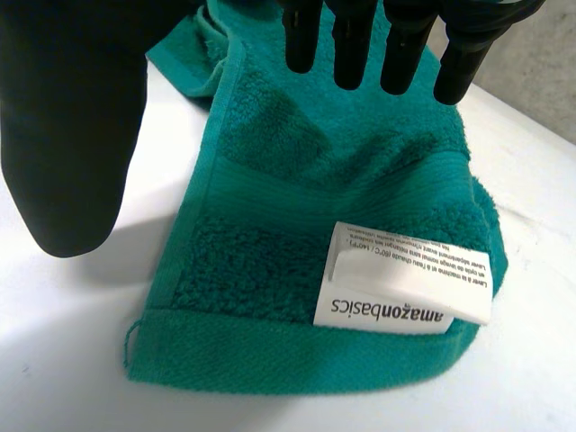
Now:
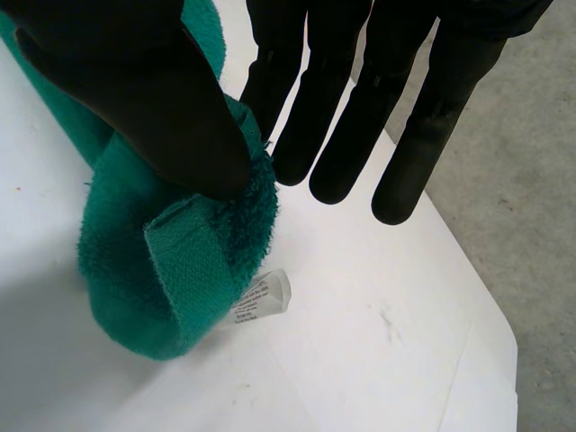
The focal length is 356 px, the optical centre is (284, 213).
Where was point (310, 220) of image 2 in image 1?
[575, 215]
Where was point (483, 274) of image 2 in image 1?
out of view
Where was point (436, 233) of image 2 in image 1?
out of view
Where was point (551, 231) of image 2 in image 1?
out of view
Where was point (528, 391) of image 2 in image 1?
out of view
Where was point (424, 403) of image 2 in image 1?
out of view
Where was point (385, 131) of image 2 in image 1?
[538, 124]
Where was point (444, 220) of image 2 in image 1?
out of view
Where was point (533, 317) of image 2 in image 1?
out of view
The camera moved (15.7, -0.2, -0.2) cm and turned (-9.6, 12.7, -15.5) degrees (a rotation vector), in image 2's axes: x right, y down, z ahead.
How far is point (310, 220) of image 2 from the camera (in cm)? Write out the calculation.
Same point in image 1: (575, 215)
Lens distortion: small
Without the rotation = (575, 215) rotated by (9.6, -12.7, 15.5) degrees = (460, 217)
Disparity in x = 460 - 310 = 150 px
Pixels from centre = 460 - 284 = 176 px
Depth = (focal length * move right - pixels from centre * move ahead) / disparity = (356 * 15.7 - 176 * (-0.2)) / 150 = (5589.2 - (-35.2)) / 150 = 5624.4 / 150 = 37.5 cm
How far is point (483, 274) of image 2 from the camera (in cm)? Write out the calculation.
Same point in image 1: out of view, so can't triangulate
Depth: about 67.5 cm
